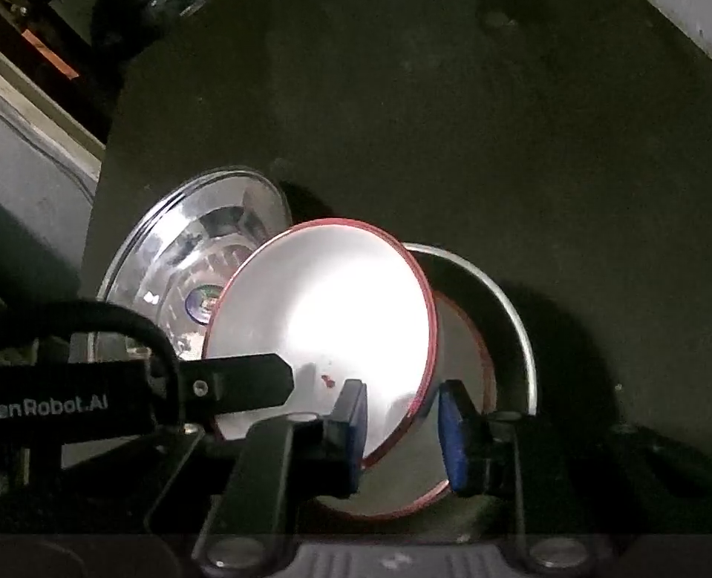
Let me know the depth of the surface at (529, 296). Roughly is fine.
approximately 0.24 meters
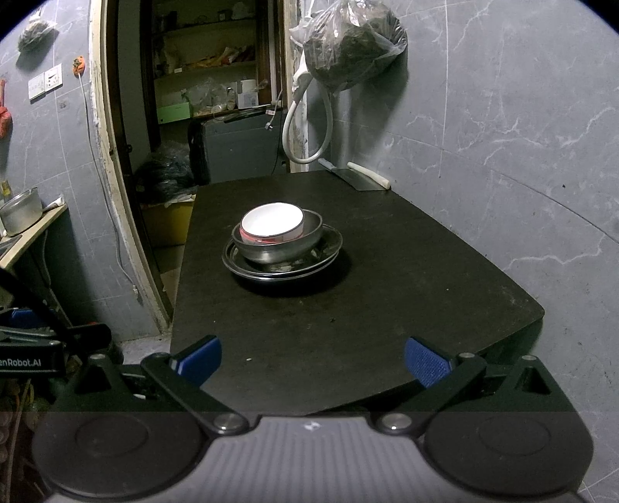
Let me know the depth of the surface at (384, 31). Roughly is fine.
approximately 0.44 meters
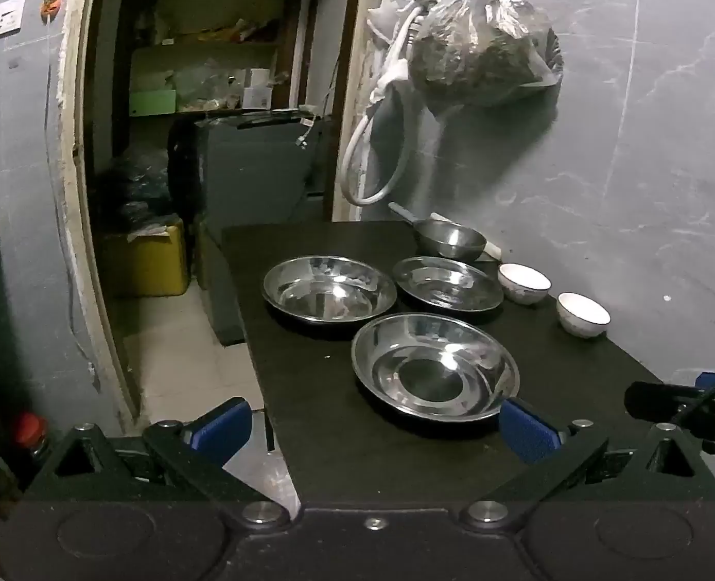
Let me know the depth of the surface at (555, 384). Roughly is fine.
approximately 0.39 meters
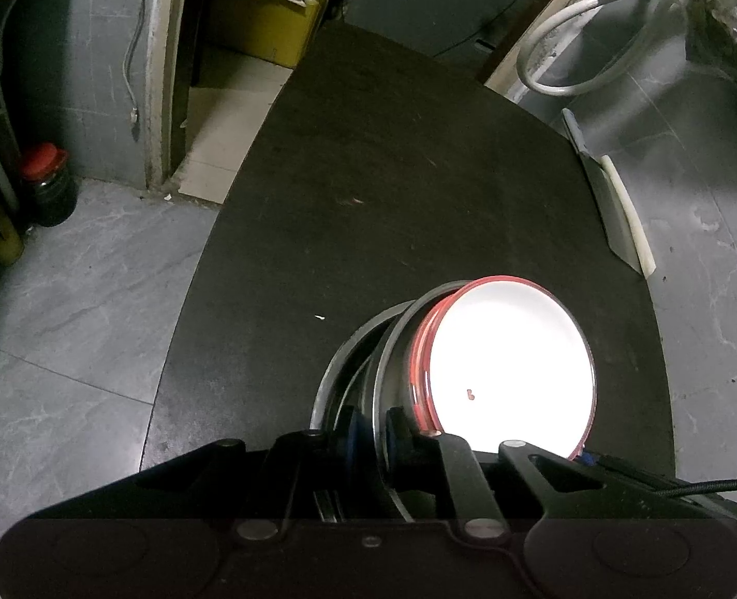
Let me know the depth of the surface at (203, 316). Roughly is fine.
approximately 0.19 meters
